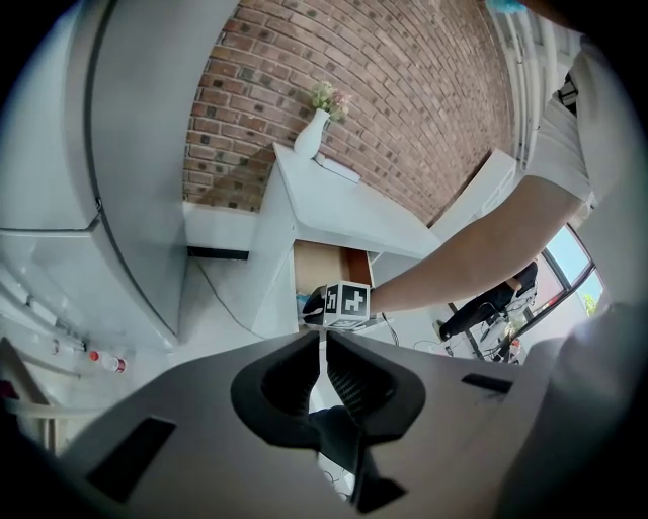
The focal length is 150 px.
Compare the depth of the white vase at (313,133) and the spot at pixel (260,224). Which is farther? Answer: spot at pixel (260,224)
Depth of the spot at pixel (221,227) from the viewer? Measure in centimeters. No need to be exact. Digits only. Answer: 80
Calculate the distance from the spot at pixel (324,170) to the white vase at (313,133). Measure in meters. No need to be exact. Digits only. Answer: 0.18
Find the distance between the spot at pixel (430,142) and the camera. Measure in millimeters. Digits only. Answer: 859
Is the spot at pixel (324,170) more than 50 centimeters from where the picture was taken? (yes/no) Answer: Yes.
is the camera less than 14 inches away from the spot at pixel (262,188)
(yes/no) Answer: No.
